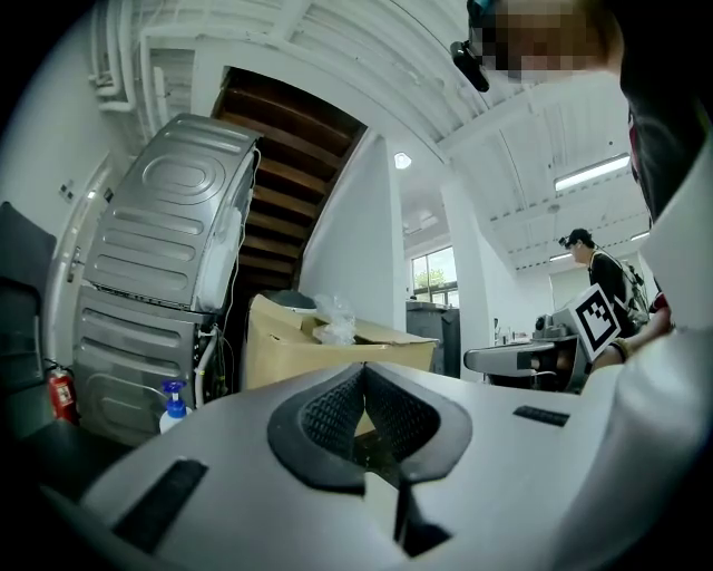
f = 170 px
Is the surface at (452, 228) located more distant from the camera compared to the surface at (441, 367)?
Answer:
yep
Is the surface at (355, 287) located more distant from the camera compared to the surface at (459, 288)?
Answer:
nope
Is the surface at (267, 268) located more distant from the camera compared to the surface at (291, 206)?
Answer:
yep
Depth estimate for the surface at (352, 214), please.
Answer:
139 cm
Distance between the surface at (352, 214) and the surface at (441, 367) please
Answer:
147 cm
